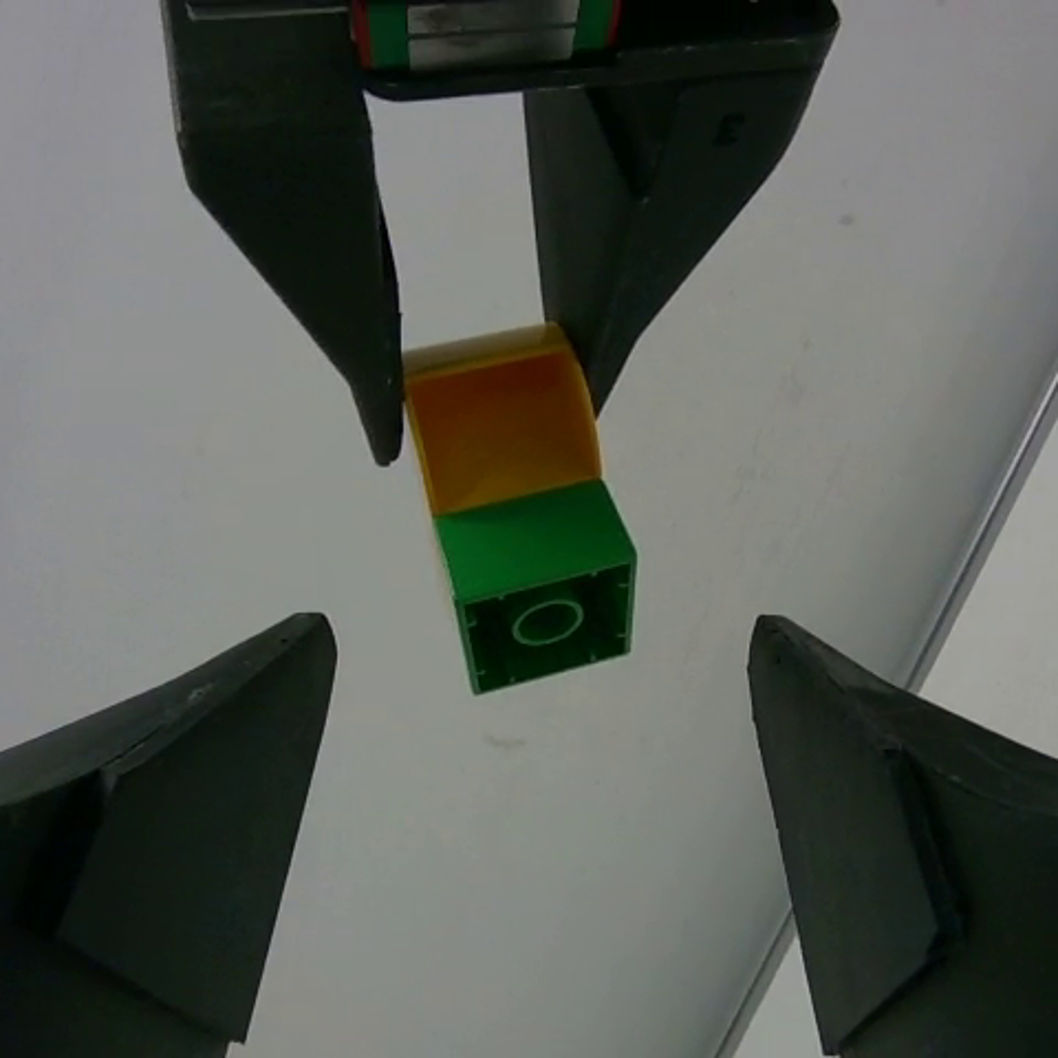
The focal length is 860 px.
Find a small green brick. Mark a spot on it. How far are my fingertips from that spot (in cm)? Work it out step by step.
Where the fingertips would meet: pixel (536, 635), depth ≈ 14.9 cm
Small green brick: pixel (543, 563), depth ≈ 14.0 cm
Forward = object depth - fingertip depth = 14.0 - 14.9 = -0.9 cm
Right of the fingertips ≈ 0.2 cm
Down from the fingertips ≈ -1.3 cm
Straight-line distance = sqrt(forward^2 + right^2 + down^2) = sqrt((-0.9)^2 + 0.2^2 + (-1.3)^2) = 1.6 cm
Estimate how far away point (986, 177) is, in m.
0.508
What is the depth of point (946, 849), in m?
0.072
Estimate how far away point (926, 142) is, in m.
0.503
